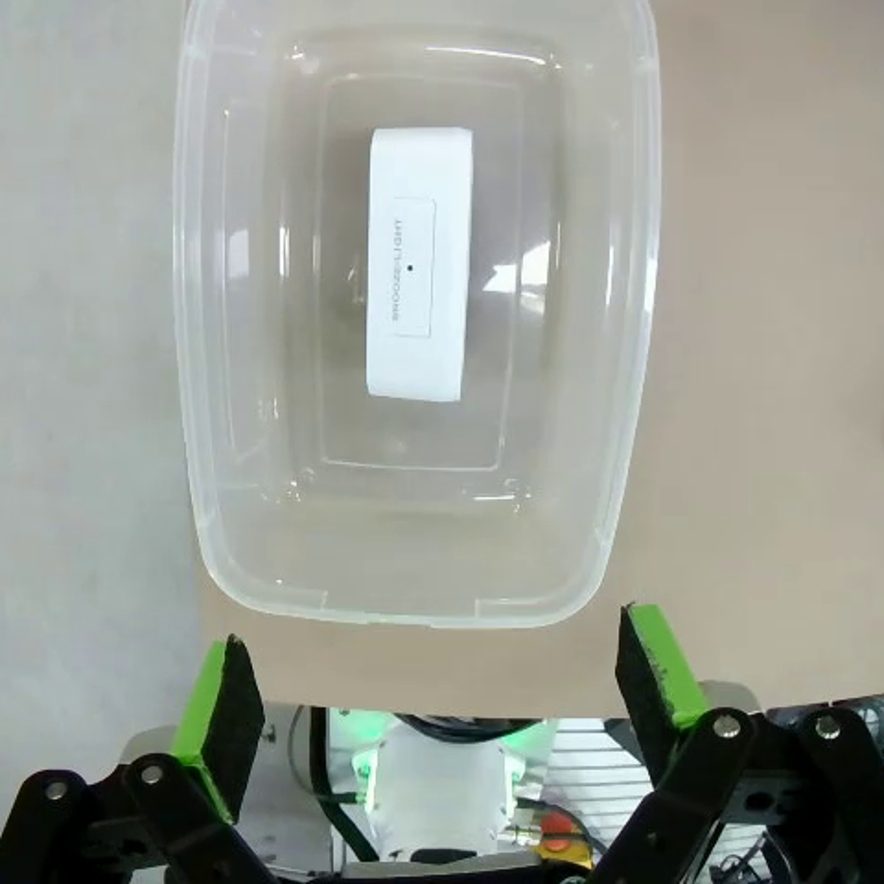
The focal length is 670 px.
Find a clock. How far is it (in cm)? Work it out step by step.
Pixel: (417, 264)
Endpoints: (415, 400), (422, 127)
Size in pixels = √((422 − 415)² + (400 − 127)²) = 273 px
Physical size ≈ 13.4 cm
Distance from the camera = focal length × physical size ÷ size in pixels = 670 × 13.4 ÷ 273 = 32.9 cm
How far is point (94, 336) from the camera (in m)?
1.14
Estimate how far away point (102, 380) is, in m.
1.21
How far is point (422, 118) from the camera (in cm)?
34.3
